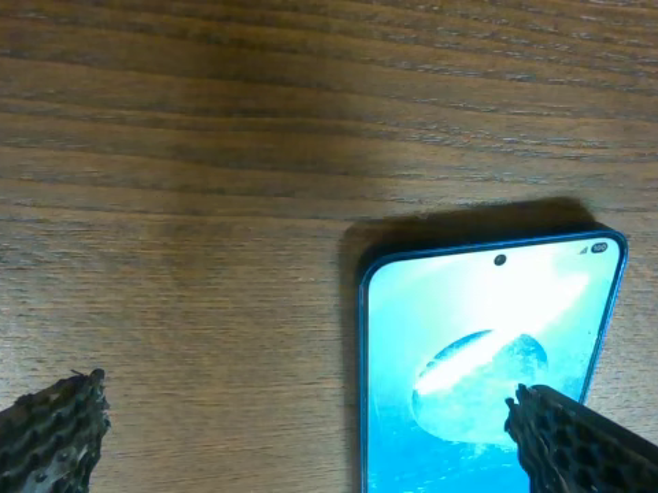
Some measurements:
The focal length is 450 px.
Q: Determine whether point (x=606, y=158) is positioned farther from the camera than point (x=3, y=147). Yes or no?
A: yes
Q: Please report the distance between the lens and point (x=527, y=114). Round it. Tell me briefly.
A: I'd say 11 cm.
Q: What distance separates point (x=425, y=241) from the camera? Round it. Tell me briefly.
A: Looks like 12 cm.
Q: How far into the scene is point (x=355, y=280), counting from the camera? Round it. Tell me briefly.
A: Approximately 12 cm.
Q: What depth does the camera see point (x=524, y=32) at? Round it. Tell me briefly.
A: Roughly 10 cm from the viewpoint.
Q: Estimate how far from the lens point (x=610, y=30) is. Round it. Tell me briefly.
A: The camera is 11 cm from point (x=610, y=30).
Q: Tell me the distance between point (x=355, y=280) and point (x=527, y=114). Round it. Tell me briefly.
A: It's about 6 cm.
